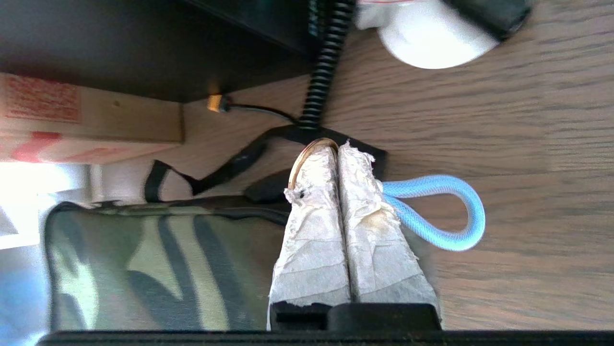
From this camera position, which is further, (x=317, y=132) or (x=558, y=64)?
(x=317, y=132)

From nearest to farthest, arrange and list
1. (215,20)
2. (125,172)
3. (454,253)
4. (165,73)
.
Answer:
(215,20) < (454,253) < (165,73) < (125,172)

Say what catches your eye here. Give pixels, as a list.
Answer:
- bag (158,269)
- gold ring (300,161)

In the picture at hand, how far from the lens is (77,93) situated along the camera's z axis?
1.167ft

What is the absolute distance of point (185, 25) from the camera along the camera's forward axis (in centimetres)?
22.1

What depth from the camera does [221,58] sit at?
11.36 inches

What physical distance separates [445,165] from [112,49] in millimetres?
305

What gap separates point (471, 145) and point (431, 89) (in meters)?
0.06

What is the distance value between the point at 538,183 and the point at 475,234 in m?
0.06

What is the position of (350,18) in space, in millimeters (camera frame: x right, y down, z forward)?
(39, -148, 287)

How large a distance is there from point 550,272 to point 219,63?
334mm

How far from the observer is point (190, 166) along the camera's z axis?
485 mm

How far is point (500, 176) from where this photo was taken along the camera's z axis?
0.25 meters

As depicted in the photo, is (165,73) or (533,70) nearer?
(533,70)

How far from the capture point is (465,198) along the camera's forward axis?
264 mm

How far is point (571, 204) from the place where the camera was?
0.22 meters

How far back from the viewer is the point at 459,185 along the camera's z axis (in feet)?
0.87

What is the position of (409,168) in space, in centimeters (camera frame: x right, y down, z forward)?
(9.6, -0.7, 29.2)
